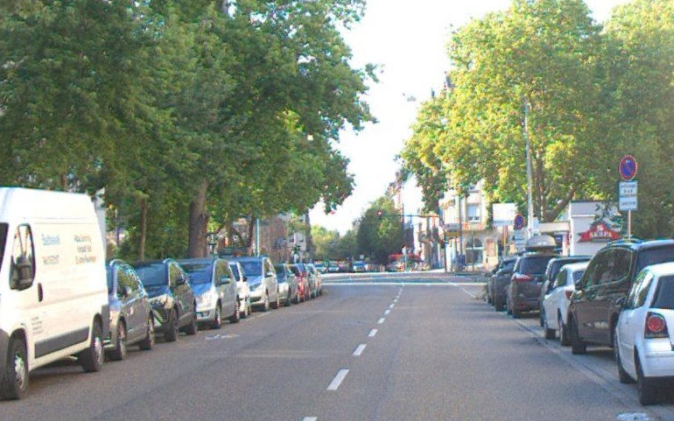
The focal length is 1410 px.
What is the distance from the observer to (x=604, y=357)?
21.0 m

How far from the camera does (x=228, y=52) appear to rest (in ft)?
189

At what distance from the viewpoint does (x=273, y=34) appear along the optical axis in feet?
195

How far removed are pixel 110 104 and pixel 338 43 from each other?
24.3 m

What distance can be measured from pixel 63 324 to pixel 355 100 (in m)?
44.8

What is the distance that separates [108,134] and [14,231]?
22031mm

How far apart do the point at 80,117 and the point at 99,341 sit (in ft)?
59.1

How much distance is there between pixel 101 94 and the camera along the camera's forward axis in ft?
124

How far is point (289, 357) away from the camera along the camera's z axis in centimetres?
2145

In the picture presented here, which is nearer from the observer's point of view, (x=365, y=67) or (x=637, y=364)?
(x=637, y=364)

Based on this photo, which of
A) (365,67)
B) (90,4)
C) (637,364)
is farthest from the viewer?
(365,67)

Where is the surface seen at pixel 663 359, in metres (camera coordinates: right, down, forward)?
(3.40, 1.47, 14.44)

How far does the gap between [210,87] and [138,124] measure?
11955 mm

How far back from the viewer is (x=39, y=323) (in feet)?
57.2

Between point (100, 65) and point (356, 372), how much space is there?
20.8 meters

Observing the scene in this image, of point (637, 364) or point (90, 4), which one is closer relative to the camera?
point (637, 364)

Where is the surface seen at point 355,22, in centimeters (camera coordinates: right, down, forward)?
(90, -812, 6442)

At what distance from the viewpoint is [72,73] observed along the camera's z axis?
1424 inches

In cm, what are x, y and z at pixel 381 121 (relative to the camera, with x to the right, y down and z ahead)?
(192, -363, 6054)

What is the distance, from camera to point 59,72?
36.9 m

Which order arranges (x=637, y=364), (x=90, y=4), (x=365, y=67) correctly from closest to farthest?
(x=637, y=364)
(x=90, y=4)
(x=365, y=67)

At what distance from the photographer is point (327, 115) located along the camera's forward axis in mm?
59892
